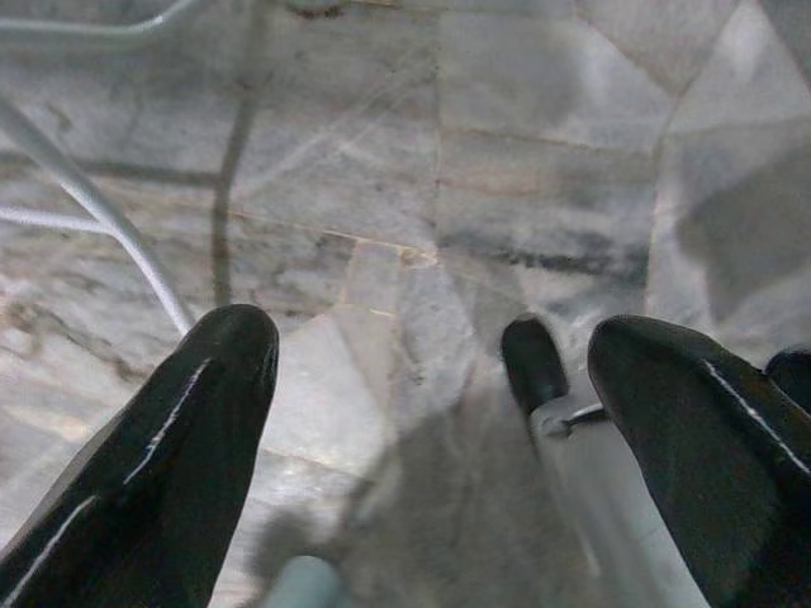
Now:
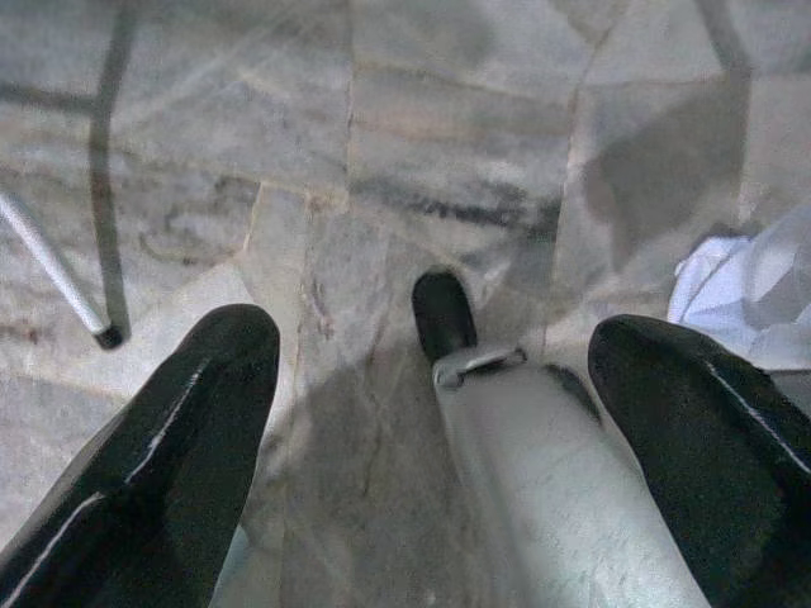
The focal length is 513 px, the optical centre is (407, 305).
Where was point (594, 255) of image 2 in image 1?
[689, 300]
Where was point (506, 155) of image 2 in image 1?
[590, 204]
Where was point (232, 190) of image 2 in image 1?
[331, 248]
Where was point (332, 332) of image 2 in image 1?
[422, 379]
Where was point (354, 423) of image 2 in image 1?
[443, 471]
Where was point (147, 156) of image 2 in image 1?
[259, 220]
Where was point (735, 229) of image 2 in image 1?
out of view
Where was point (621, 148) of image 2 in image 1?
[711, 193]
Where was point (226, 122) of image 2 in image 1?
[327, 187]
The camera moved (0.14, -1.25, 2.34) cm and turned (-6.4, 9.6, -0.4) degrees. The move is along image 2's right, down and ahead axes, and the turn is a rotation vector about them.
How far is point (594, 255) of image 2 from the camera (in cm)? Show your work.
Same point in image 1: (689, 300)
Lens distortion: small
With the camera's turn undone = (689, 300) rotated by (6.4, -9.6, 0.4) degrees = (587, 246)
Disparity in y = 246 − 255 = -9 px, too small to triangulate
Depth ≈ 64.9 cm
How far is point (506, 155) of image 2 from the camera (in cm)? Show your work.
Same point in image 1: (590, 204)
Lens distortion: small
With the camera's turn undone = (590, 204) rotated by (6.4, -9.6, 0.4) degrees = (502, 150)
Disparity in y = 150 − 155 = -5 px, too small to triangulate
Depth ≈ 63.5 cm
